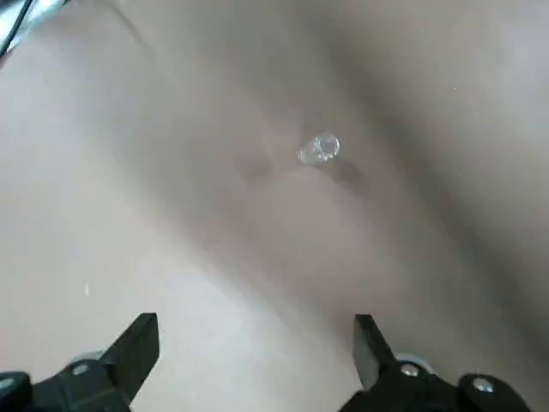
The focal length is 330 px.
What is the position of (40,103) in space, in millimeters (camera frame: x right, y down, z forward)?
(-255, -116, 357)

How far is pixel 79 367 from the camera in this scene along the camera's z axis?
96 mm

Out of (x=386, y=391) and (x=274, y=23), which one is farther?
(x=274, y=23)

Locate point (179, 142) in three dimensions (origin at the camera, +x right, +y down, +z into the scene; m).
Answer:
(-0.110, -0.079, 0.380)

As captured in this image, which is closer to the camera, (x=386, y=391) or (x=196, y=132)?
(x=386, y=391)

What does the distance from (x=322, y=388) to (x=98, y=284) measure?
12.02 inches

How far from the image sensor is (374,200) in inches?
16.43

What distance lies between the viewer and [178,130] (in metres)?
0.379

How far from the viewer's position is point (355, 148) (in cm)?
40.9

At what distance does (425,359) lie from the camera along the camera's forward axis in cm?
44.4

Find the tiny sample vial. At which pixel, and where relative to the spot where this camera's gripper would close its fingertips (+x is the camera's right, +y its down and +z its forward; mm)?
[319,148], offset (61, -125, 247)

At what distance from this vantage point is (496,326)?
0.456 meters

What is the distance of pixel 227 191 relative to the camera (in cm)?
39.2

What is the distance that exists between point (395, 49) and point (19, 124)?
44.1cm

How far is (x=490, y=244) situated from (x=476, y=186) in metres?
0.081

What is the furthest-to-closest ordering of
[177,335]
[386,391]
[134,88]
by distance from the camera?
[177,335] → [134,88] → [386,391]

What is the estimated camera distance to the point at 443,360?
1.470 ft

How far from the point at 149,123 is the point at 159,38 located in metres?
0.095
